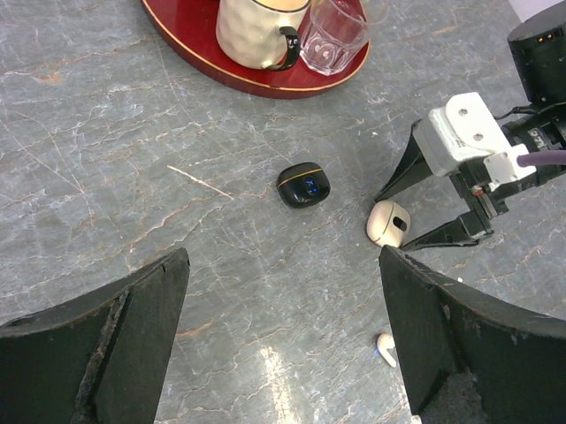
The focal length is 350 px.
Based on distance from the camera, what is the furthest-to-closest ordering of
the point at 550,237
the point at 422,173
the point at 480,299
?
the point at 550,237, the point at 422,173, the point at 480,299

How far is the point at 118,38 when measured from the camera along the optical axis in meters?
0.358

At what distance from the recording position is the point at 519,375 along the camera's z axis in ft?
0.198

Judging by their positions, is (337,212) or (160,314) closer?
(160,314)

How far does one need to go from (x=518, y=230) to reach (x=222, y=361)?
1.383ft

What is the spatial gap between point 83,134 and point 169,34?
0.441 feet

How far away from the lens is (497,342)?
0.218 feet

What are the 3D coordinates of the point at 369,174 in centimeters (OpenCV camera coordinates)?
(9.6, -4.6, 40.9)

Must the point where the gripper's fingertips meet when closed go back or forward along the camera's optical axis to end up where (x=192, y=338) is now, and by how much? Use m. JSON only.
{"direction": "forward", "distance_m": 0.129}

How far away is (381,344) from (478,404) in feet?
0.884

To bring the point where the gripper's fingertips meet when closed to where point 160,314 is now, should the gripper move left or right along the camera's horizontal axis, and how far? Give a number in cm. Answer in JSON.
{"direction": "left", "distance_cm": 4.2}

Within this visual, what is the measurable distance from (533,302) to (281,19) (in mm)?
441

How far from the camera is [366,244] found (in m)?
0.371

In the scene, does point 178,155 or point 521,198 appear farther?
point 521,198

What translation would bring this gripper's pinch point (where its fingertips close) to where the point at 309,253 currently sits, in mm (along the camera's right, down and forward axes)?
(23, 22, 194)

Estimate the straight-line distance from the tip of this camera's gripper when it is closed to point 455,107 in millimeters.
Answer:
159

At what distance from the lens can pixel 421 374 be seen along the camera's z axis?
10.4 centimetres

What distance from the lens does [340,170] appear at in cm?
39.5

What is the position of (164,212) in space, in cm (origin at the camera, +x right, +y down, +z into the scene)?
(-11.0, -0.1, 30.9)

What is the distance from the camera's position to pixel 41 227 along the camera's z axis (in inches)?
10.64

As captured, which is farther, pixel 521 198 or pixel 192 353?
pixel 521 198

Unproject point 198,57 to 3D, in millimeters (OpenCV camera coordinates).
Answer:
(-92, -159, 352)

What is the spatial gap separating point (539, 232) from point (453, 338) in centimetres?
50.3

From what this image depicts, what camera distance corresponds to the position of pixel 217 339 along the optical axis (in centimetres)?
28.5

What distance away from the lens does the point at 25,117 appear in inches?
11.68

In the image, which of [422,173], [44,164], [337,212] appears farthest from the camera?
[337,212]

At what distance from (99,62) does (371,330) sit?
0.378 meters
